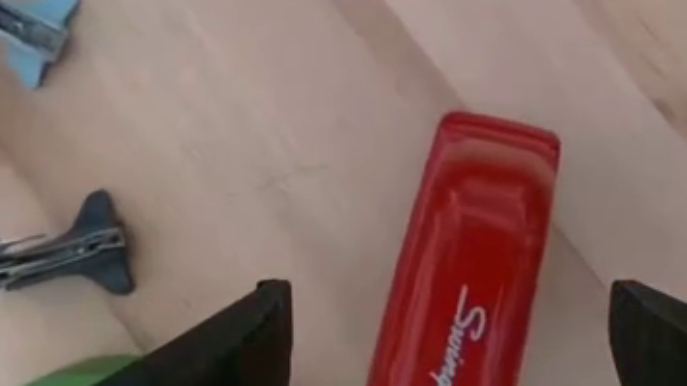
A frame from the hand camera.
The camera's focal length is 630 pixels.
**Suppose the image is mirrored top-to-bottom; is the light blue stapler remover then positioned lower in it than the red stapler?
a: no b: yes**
b

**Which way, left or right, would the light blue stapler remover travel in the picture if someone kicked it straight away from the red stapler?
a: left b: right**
a

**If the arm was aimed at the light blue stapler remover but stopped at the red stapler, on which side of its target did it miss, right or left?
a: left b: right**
b

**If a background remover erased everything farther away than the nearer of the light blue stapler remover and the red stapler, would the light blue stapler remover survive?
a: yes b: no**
b

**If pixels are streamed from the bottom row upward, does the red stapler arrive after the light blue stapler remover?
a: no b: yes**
a

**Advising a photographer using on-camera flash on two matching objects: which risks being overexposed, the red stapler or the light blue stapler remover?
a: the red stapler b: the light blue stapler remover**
a

